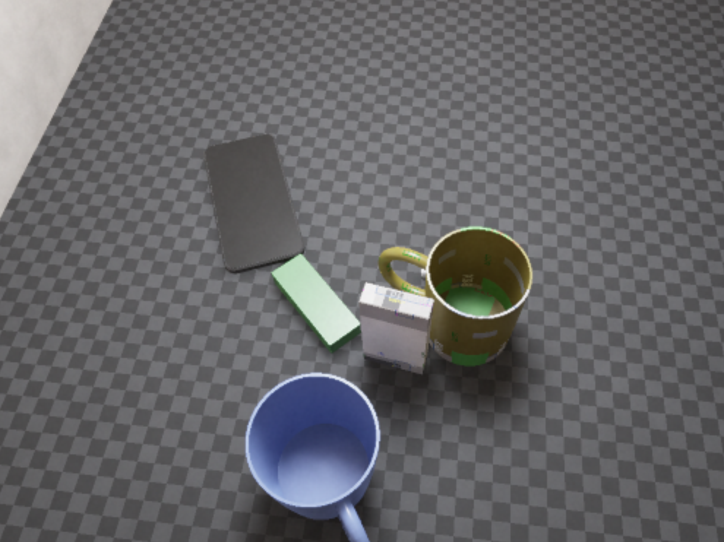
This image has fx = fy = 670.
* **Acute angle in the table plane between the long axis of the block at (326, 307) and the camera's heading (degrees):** 34 deg
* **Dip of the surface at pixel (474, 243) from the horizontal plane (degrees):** 89 deg
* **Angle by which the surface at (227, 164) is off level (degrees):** 0 deg
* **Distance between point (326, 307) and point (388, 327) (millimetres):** 85 mm
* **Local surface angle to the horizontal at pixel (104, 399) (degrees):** 0 deg
